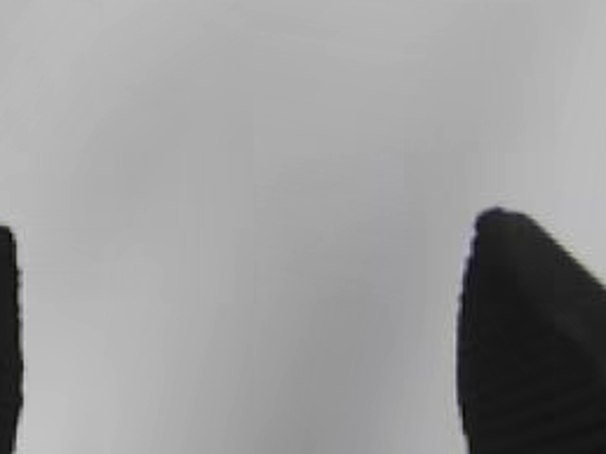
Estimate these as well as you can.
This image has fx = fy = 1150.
measured depth of the point at (240,231): 42.9 cm
Distance (the point at (358,55), the point at (34,92)): 12.2 cm
relative depth the point at (358,55) wrt the point at (473,370): 31.4 cm
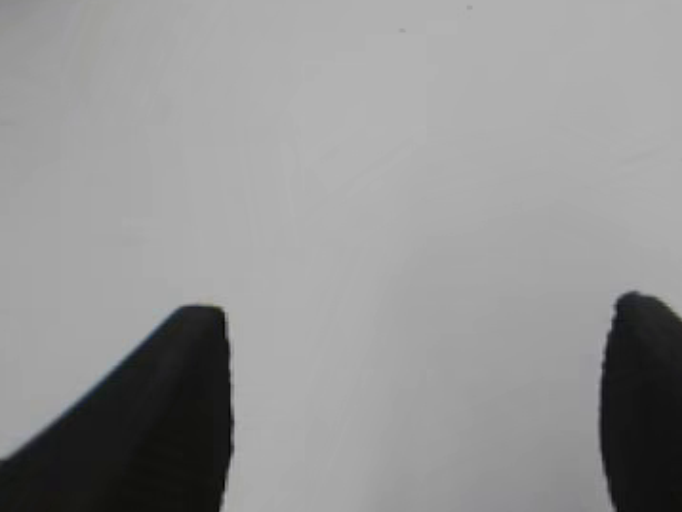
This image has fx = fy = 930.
measured depth of the point at (665,280): 35.8 cm
Distance (the point at (669,334), the point at (665,280)): 26.9 cm
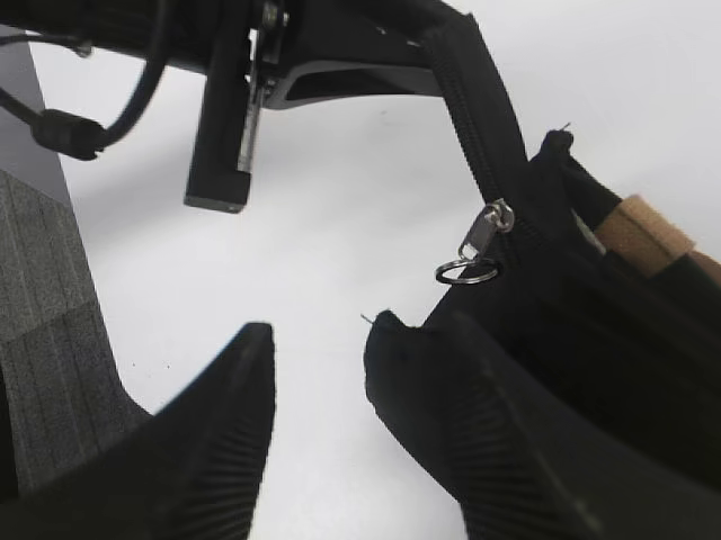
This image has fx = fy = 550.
measured depth of the point at (543,239): 18.1 cm
Distance (the point at (379,485), the point at (581,502)): 31.2 cm
